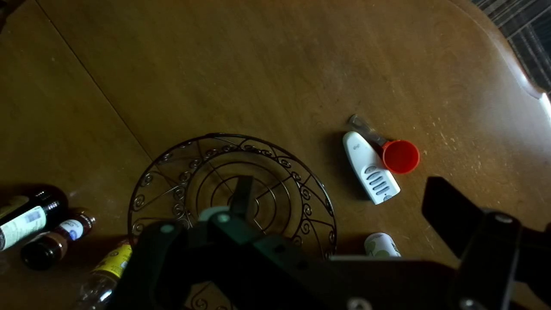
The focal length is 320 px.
| the white remote at <376, 178> span across | 4.4cm |
| longest side of the white remote at <376, 178> | 13.2cm |
| depth of the orange measuring cup at <400, 156> | 48.6cm |
| distance from camera to the white remote at <376, 178> | 51.0cm |
